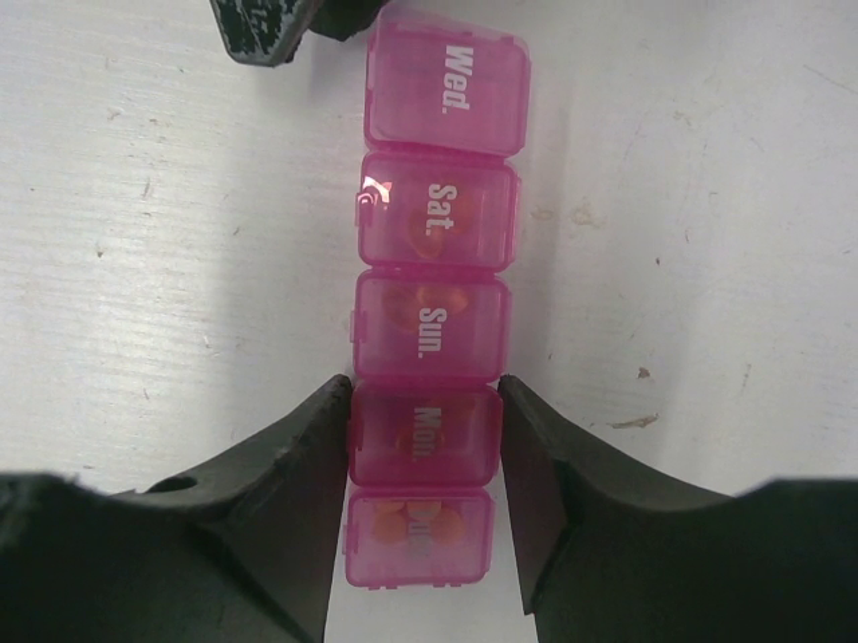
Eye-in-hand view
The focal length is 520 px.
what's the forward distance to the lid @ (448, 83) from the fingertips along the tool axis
About 42 mm, forward only.
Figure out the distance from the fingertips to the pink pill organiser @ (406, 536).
roughly 40 mm
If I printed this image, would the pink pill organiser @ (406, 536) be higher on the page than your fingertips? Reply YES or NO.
NO.
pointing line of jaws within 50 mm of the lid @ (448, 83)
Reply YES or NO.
NO
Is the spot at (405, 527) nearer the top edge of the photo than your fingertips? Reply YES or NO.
NO.
